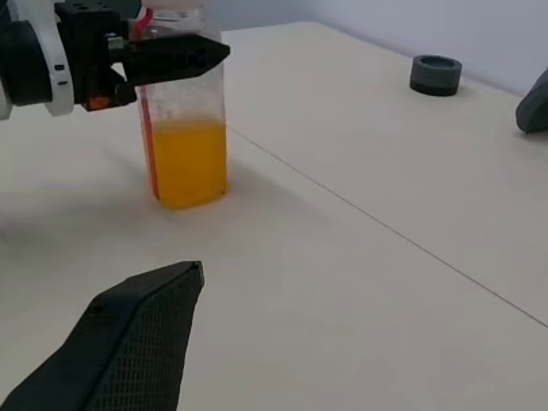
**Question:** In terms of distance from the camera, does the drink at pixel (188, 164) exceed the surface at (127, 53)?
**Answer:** yes

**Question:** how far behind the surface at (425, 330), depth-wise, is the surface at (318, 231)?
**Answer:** about 88 millimeters

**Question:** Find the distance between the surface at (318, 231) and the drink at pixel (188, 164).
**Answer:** about 107 millimeters

